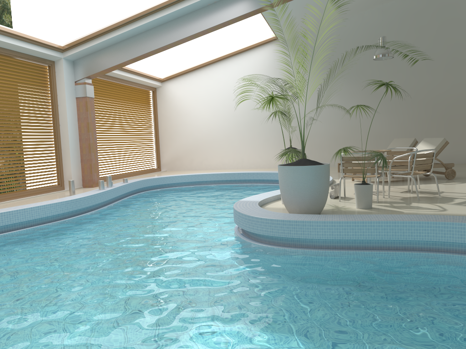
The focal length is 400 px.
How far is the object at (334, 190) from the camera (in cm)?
649.4
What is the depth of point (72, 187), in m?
8.316
